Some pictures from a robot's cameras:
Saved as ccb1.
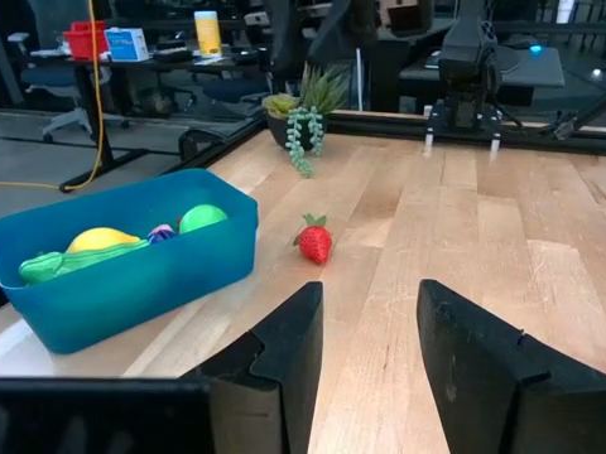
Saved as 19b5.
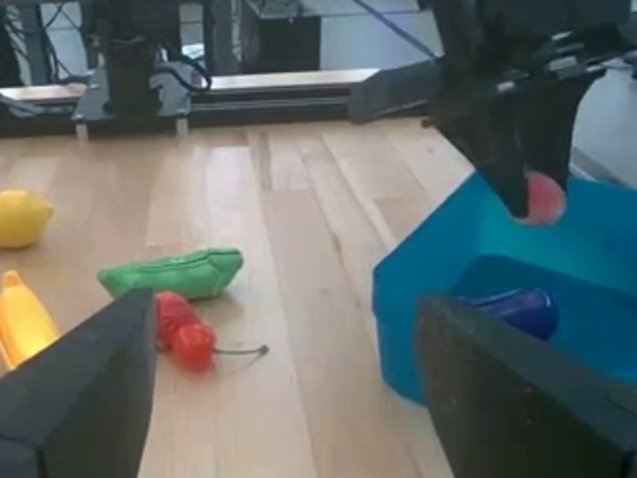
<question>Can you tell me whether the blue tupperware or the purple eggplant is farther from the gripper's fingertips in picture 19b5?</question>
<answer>the blue tupperware</answer>
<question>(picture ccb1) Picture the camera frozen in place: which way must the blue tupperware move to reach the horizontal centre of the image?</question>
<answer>right</answer>
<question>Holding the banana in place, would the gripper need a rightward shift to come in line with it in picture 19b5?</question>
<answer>nope</answer>
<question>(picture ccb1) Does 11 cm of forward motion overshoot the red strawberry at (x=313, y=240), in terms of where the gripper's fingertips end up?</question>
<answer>nope</answer>
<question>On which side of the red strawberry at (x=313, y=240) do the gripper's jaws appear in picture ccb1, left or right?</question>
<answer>right</answer>
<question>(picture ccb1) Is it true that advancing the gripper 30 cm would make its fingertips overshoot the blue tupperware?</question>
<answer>yep</answer>
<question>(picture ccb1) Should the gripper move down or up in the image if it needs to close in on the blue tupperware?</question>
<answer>down</answer>
